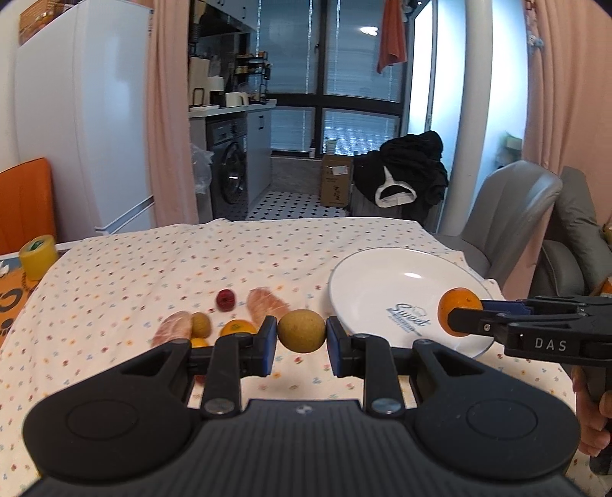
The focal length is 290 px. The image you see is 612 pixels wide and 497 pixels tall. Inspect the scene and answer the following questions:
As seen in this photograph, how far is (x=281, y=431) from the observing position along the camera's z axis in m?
0.051

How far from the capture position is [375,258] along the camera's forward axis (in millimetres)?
371

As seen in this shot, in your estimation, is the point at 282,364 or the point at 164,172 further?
the point at 164,172

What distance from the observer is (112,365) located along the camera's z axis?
0.746ft

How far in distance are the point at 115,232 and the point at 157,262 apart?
676 mm

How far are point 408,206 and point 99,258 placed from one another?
1.149 m

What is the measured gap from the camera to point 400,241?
0.486 m

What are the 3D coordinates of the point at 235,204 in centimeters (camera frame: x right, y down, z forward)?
(-48.1, -36.5, 194.5)

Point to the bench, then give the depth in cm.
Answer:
(114, 276), 35.5 cm

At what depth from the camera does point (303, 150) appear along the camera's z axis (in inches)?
106.97

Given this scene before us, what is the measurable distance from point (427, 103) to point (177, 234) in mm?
1821

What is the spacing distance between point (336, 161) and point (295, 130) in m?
0.609

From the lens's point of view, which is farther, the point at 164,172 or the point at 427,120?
the point at 427,120

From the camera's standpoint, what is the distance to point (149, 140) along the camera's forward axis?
96.5 centimetres

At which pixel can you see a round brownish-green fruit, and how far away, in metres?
(302, 331), 0.144 metres

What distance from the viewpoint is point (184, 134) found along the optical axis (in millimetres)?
1095

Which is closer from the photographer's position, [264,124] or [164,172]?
[164,172]

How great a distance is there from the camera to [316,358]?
266mm

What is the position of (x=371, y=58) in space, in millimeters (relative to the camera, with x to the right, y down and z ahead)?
(634, -1843, 2139)
